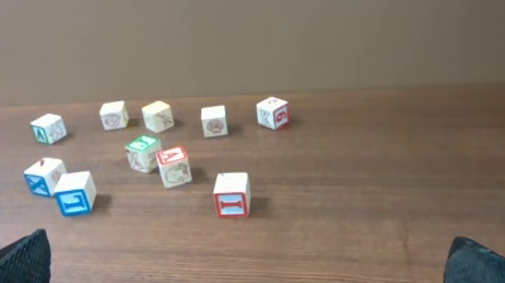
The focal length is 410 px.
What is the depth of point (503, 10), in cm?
54.4
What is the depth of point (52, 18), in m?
0.623
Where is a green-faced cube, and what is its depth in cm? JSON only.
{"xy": [142, 153], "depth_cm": 45.8}
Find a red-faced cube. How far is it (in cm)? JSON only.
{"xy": [174, 164], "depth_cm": 43.0}
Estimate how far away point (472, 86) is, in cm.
58.1
